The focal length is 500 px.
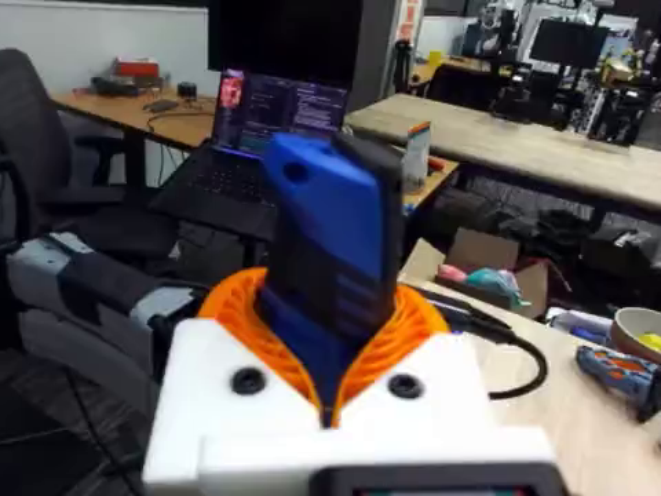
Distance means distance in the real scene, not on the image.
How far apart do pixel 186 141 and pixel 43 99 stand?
0.499m

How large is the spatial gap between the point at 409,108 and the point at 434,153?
0.605 meters

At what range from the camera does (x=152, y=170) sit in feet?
8.378

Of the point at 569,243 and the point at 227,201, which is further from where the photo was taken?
the point at 569,243

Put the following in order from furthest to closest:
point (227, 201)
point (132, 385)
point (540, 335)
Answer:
1. point (227, 201)
2. point (540, 335)
3. point (132, 385)

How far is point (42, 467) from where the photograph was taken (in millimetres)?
1348

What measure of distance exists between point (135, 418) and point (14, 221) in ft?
3.485

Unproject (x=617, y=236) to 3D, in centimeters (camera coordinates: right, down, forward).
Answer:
(147.1, -6.1, 263.1)

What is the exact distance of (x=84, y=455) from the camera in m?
1.404

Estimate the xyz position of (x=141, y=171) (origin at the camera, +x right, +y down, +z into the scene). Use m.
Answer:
(-0.846, -0.342, 2.220)

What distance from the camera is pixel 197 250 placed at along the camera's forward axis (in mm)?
2376

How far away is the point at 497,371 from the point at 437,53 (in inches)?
160.92

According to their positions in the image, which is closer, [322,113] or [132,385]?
[132,385]

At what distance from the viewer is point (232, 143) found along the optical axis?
45.81 inches

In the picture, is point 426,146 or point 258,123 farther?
point 426,146

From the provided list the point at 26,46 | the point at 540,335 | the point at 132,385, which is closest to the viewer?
the point at 132,385

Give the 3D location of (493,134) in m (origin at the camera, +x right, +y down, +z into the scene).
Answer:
(0.741, -0.519, 2.311)

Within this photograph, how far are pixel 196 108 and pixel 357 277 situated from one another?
6.751 ft

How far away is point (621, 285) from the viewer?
245.7cm

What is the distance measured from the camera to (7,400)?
1.530 metres

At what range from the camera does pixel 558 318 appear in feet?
3.327

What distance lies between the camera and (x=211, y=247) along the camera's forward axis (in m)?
2.419

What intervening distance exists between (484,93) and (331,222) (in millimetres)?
3463
